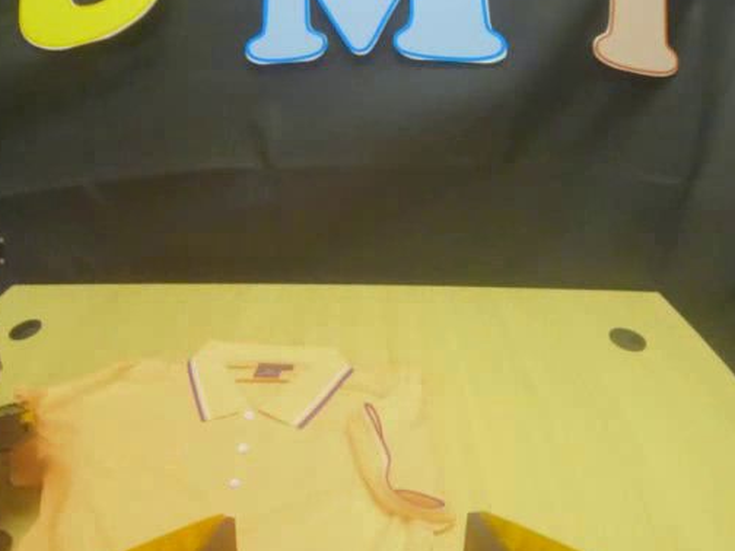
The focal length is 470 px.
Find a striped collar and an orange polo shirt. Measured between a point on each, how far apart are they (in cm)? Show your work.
Striped collar: pixel (270, 378), depth ≈ 47.8 cm
Orange polo shirt: pixel (257, 433), depth ≈ 41.7 cm
Difference across the image ≈ 5.2 cm
Depth difference = 47.8 − 41.7 = 6.1 cm
Total distance = √(difference across the image² + depth difference²) = √(5.2² + 6.1²) = 8.0 cm
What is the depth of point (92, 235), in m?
0.664
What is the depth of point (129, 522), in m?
0.320
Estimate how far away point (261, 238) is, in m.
0.670
